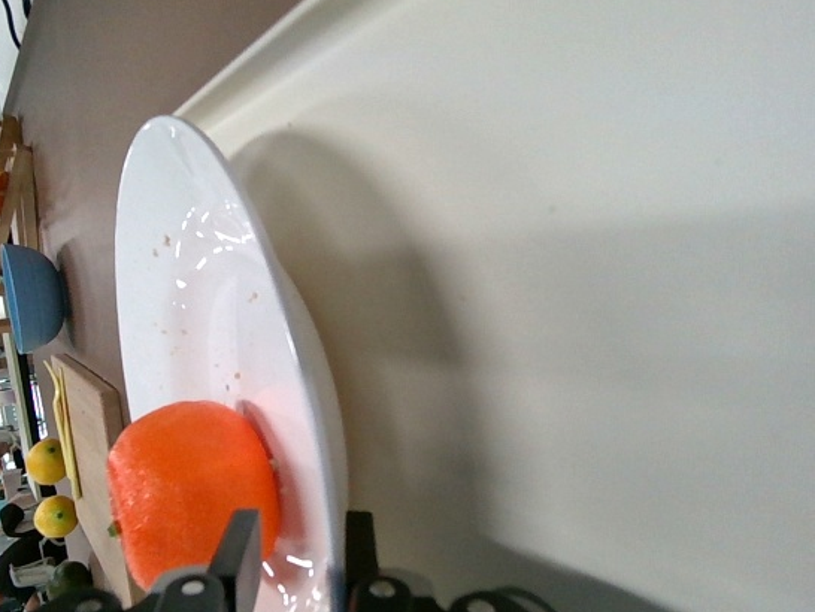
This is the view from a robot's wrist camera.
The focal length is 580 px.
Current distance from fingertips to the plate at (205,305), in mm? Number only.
134
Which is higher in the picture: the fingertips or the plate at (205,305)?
the plate at (205,305)
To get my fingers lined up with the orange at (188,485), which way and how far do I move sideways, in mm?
41 left
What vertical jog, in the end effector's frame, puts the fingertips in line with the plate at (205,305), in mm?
62 up
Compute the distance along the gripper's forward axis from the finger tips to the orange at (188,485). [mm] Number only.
35
